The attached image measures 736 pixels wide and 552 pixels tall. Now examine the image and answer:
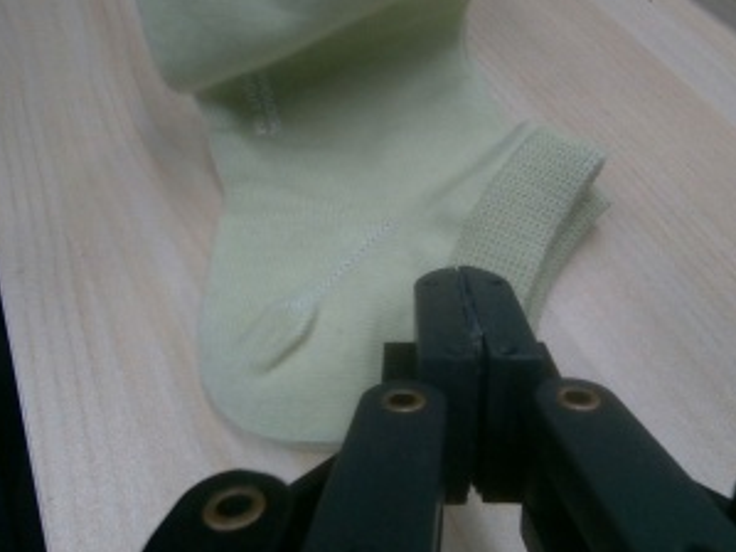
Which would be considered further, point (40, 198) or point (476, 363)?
point (40, 198)

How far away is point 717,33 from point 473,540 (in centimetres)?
16.3

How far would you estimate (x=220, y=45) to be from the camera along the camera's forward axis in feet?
0.44

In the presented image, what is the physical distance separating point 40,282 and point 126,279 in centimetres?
2.2

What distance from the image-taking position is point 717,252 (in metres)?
0.12

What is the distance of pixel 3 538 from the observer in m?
0.19

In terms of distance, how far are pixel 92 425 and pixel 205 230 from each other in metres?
0.05

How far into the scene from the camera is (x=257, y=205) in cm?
14.4

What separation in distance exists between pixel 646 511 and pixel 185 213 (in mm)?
130

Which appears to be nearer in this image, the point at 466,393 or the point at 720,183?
the point at 466,393

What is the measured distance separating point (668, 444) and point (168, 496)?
0.10 m

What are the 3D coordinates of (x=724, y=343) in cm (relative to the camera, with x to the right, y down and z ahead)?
(8.0, 1.5, 11.4)

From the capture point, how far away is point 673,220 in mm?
129

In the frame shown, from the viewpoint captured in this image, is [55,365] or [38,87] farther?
[38,87]

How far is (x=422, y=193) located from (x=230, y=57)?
5.9 centimetres

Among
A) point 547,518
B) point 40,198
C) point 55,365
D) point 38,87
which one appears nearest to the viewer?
point 547,518

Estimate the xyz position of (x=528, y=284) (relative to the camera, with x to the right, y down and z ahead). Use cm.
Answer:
(3.3, 0.2, 10.7)

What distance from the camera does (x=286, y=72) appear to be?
0.15 m

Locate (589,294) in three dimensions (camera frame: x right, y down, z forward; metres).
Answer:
(0.052, 0.004, 0.123)

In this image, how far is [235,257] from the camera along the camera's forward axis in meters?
0.14

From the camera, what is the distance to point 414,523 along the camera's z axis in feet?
0.15

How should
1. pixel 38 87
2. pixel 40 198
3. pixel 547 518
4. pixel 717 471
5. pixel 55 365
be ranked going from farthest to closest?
1. pixel 38 87
2. pixel 40 198
3. pixel 55 365
4. pixel 717 471
5. pixel 547 518

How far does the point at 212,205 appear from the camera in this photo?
0.15 meters
